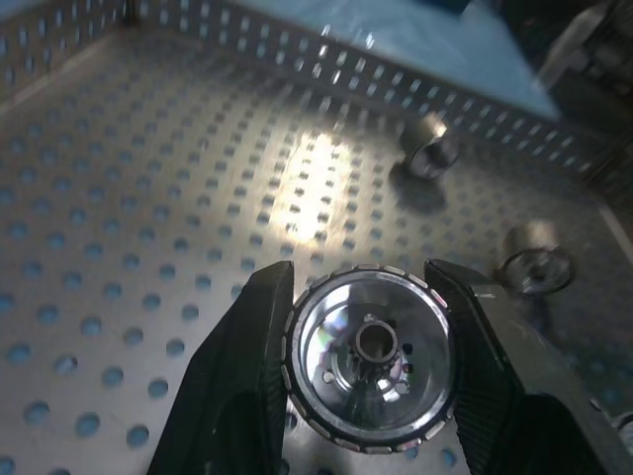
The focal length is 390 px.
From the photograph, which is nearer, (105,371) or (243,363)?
(243,363)

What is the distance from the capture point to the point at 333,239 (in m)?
0.205

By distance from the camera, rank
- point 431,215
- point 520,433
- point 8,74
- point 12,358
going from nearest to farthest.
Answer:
1. point 520,433
2. point 12,358
3. point 8,74
4. point 431,215

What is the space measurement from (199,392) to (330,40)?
0.292 meters

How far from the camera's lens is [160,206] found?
186 millimetres

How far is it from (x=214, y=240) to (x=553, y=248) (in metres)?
0.175

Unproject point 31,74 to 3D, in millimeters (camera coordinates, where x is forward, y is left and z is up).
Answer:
(198, 148, 87)

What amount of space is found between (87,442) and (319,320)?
8.6cm

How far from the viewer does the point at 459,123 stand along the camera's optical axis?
0.324m

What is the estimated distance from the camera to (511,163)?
327 millimetres

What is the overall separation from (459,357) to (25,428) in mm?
124

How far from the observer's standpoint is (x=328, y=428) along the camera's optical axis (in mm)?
75

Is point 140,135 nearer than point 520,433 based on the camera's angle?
No

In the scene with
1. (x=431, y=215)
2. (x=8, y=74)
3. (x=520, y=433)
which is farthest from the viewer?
(x=431, y=215)

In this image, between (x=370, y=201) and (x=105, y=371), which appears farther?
(x=370, y=201)

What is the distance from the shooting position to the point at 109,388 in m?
0.126

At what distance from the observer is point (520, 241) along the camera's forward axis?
0.208 m

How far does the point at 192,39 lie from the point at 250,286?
28.2cm

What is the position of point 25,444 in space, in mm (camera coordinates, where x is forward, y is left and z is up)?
(110, 83, -59)

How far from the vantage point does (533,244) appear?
0.203 metres

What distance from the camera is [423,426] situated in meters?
0.076

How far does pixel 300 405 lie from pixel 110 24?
0.936 feet

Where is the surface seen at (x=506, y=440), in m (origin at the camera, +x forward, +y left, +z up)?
(0.064, -0.032, -0.034)
